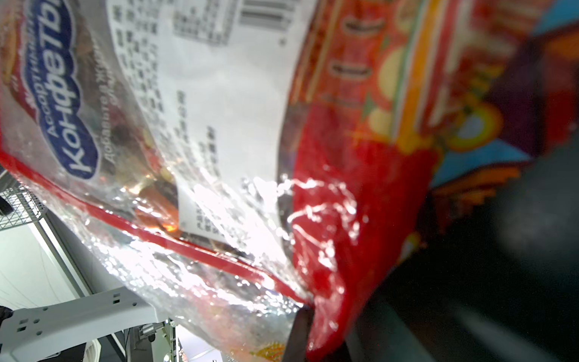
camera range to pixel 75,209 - 13 centimeters
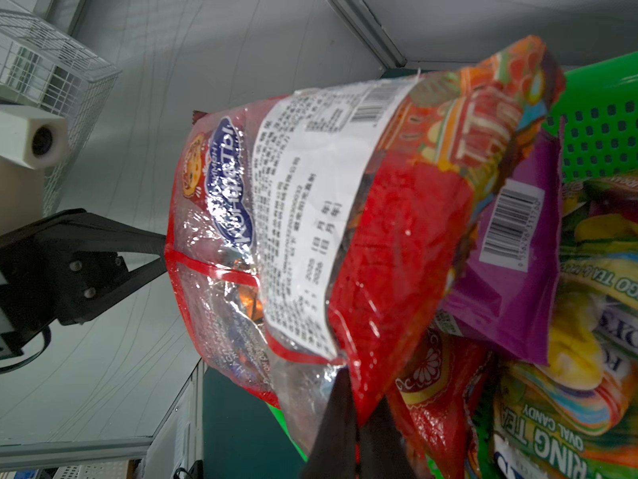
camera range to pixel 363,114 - 8 centimeters
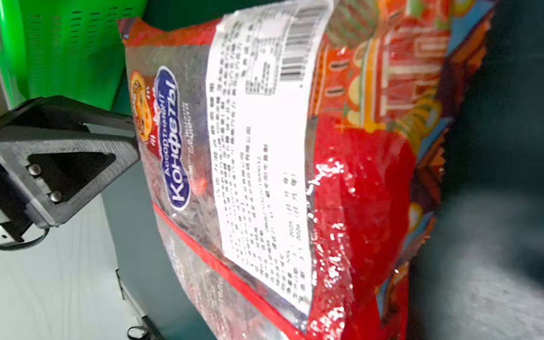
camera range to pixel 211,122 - 14 centimeters
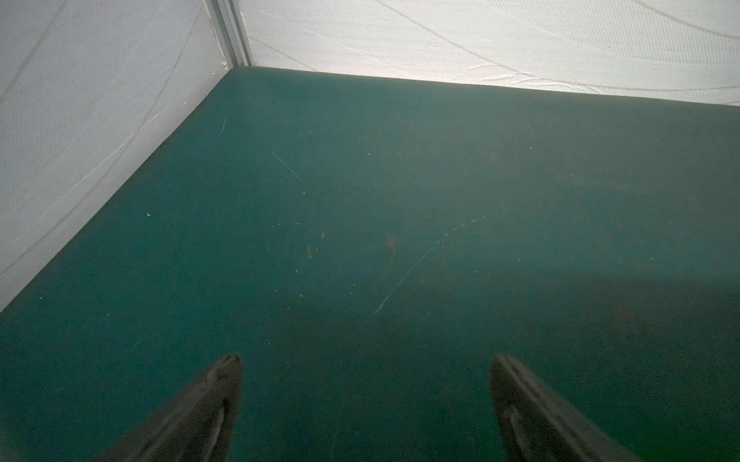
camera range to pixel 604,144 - 27 centimeters
